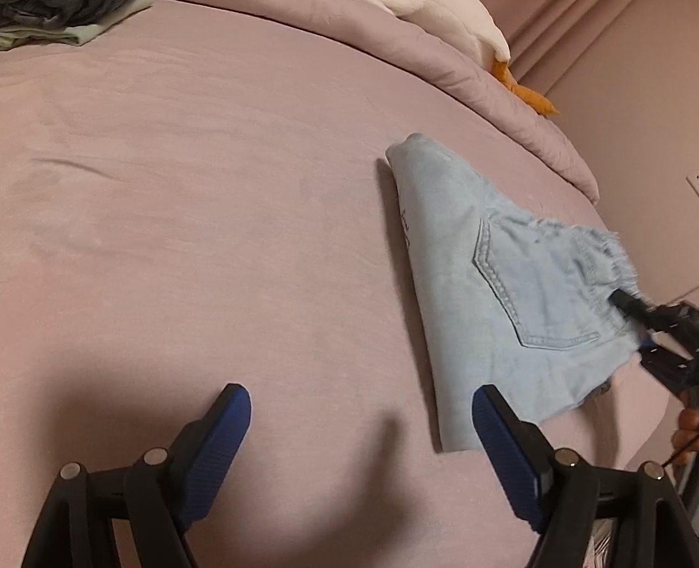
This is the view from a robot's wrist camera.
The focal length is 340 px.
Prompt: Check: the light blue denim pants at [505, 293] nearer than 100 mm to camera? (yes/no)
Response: no

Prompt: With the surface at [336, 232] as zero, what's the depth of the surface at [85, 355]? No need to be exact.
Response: -99 mm

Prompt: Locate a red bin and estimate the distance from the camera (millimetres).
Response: not in view

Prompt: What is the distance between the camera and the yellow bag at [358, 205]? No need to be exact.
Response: no yellow bag in view

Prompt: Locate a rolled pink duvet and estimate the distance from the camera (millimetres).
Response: [321, 37], 409 mm

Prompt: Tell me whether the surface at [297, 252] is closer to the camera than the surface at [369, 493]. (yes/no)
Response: no

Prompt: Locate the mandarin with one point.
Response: not in this picture

